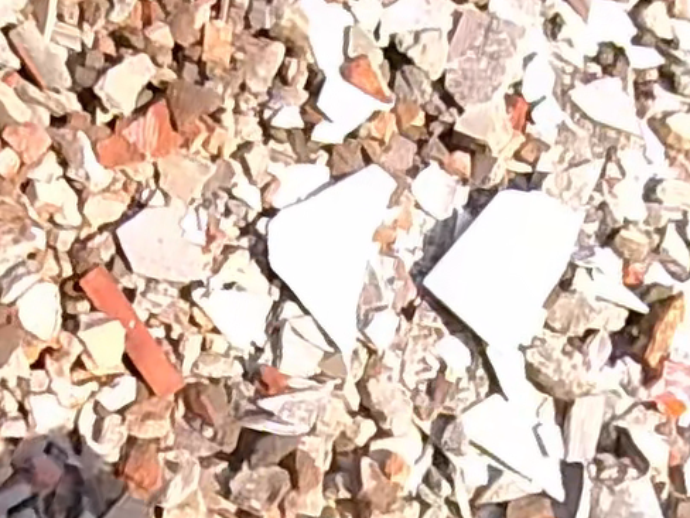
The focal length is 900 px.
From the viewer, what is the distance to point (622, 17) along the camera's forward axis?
1.758 meters

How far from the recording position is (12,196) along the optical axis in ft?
3.815

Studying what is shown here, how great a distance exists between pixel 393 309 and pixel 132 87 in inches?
19.55

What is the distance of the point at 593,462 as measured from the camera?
153.3cm

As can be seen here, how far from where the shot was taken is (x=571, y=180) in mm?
1520

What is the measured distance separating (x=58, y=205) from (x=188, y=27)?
0.309 m

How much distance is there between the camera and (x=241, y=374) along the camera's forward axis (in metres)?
1.290

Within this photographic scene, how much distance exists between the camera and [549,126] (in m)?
1.601

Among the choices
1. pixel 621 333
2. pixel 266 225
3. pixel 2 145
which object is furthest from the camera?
pixel 621 333

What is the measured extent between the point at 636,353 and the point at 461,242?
41.8 centimetres

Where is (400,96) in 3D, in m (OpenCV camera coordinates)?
(0.087, -0.258, 1.431)

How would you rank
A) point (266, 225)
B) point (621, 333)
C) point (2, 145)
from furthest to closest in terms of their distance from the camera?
point (621, 333) > point (266, 225) > point (2, 145)

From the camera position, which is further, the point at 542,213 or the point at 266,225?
the point at 542,213

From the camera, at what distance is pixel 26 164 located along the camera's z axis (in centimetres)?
116.1

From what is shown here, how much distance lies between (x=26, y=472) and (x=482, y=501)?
68.6cm

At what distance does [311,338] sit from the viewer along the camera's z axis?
1296mm

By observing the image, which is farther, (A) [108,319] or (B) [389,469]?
(B) [389,469]

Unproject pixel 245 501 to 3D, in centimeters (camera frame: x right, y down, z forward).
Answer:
(-13.5, 32.5, 120.9)

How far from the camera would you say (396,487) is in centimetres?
133.5

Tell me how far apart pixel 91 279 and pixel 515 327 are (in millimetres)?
652

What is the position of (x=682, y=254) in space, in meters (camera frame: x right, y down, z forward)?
(0.633, -0.010, 1.740)

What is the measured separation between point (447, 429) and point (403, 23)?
0.639 metres

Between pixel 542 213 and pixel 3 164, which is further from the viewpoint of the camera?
pixel 542 213
